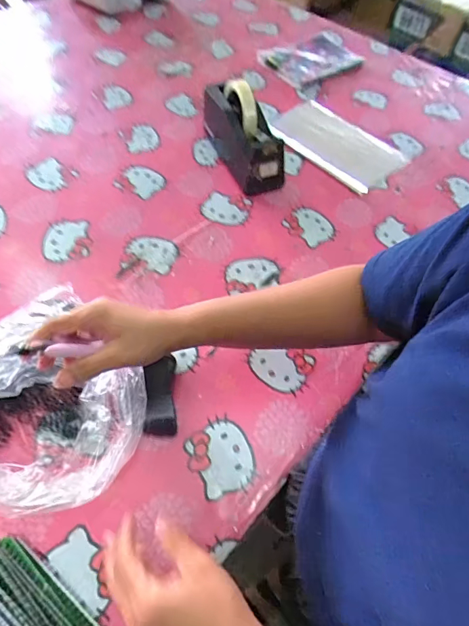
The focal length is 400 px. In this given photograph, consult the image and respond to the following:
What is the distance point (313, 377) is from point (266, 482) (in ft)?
0.47

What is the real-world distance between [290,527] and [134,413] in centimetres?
19.9

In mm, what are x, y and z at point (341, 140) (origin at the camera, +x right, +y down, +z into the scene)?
(219, -351, 814)

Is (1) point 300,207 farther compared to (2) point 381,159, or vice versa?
(2) point 381,159

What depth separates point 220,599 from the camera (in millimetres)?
273

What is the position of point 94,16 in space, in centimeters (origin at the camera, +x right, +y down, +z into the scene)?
(-34.8, -73.5, 99.4)

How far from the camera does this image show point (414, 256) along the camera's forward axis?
326mm

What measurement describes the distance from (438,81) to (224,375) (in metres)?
0.92

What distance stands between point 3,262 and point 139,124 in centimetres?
38.2

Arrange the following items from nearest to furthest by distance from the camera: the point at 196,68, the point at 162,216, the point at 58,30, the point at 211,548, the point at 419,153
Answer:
the point at 211,548, the point at 162,216, the point at 419,153, the point at 196,68, the point at 58,30

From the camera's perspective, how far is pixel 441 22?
58.64 inches

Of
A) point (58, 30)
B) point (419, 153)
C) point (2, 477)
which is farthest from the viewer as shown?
point (58, 30)

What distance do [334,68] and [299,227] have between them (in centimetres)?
53.2

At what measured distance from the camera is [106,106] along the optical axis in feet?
2.71

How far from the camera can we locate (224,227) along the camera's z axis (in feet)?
2.15

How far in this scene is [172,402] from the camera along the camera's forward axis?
0.49 metres

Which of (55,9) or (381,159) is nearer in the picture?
(381,159)

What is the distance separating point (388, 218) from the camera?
0.69 meters

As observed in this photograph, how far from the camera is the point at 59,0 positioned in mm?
956

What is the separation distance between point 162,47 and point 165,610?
3.536ft

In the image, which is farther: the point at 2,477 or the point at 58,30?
the point at 58,30

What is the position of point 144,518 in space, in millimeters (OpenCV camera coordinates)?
(-96, 218, 426)

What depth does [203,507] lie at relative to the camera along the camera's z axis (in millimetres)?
433
